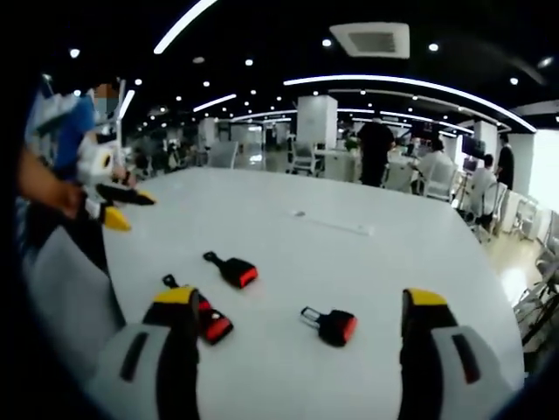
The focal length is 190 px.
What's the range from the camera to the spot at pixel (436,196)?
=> 210.3 cm.
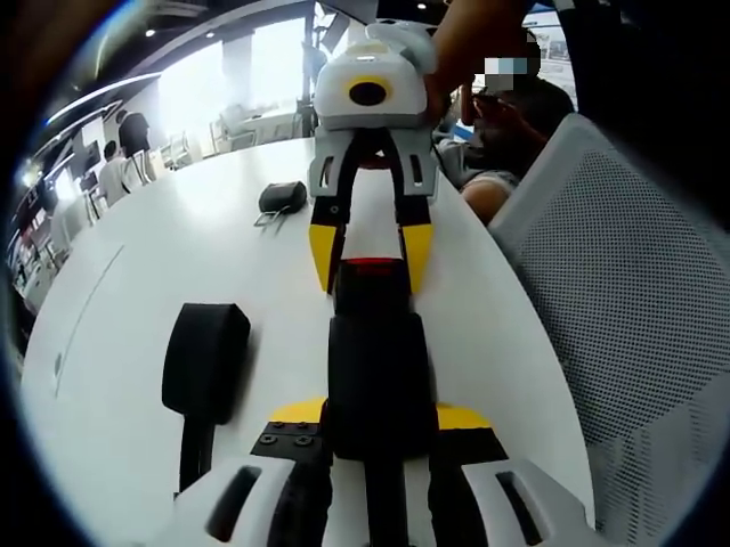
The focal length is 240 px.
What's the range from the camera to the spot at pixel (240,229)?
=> 23.6 cm.
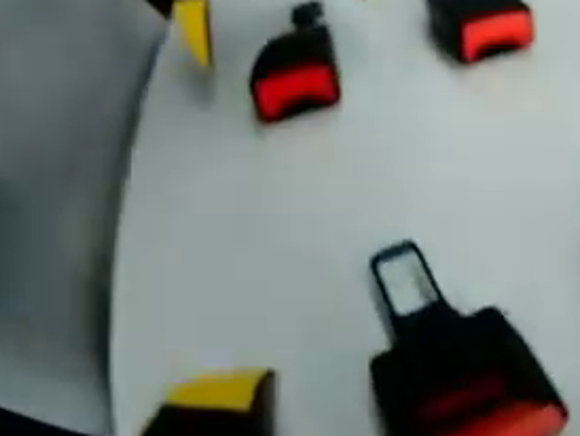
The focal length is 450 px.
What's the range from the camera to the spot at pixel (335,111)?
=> 24.8 cm.
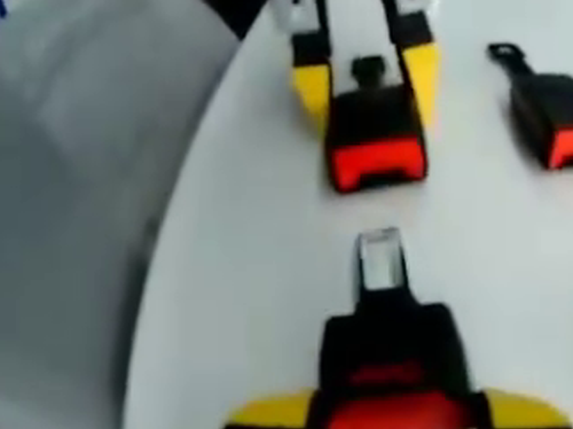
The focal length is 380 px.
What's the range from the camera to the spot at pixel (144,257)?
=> 24.4 cm.
